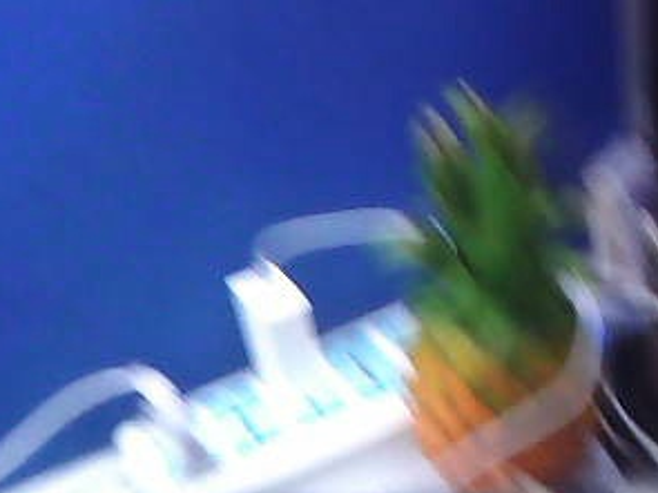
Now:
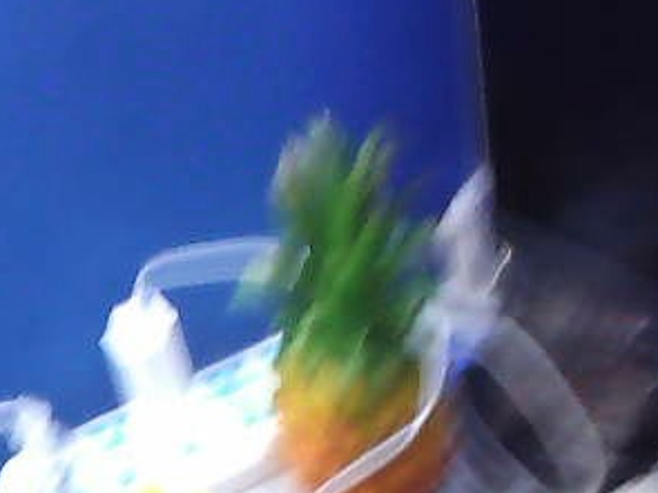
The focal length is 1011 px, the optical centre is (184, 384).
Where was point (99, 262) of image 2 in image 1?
[222, 225]
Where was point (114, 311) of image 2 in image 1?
[229, 278]
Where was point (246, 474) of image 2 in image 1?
[373, 440]
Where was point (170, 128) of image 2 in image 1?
[299, 88]
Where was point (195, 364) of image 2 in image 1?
[319, 330]
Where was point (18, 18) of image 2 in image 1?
out of view
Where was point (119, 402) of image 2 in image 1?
[236, 366]
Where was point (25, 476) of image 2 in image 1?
[143, 439]
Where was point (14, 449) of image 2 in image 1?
[132, 412]
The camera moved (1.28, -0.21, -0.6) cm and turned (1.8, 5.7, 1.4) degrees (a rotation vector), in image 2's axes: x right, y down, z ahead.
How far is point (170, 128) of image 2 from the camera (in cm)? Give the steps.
Same point in image 1: (299, 88)
Lens distortion: small
Corrected for the turn = (299, 88) rotated by (-1.8, -5.7, -1.4) degrees = (191, 122)
Shift in x = 191 − 170 = 21 px
Pixels from centre = 191 − 184 = 7 px
Depth = (focal length × move right − pixels from centre × move ahead) / shift = (1011 × 1.28 − 7 × (-0.6)) / 21 = (1294.08 − (-4.2)) / 21 = 1298.28 / 21 = 61.8 cm
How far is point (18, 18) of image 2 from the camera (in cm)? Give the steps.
Same point in image 1: out of view, so can't triangulate
Estimated depth ≈ 55.7 cm
